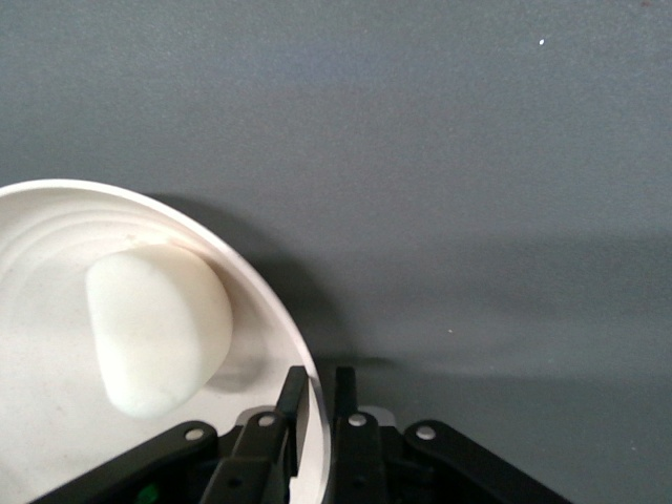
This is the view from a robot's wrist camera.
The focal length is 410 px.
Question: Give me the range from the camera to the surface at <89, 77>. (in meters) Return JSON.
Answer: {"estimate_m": 0.164}

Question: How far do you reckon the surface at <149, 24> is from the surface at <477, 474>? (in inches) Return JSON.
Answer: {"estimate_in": 7.3}

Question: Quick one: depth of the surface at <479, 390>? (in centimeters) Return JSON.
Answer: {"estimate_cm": 17.1}

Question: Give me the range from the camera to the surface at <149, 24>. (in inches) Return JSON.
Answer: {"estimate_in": 6.1}

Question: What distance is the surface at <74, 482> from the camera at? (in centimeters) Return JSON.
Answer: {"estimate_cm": 9.3}

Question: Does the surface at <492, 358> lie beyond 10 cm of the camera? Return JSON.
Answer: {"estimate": true}

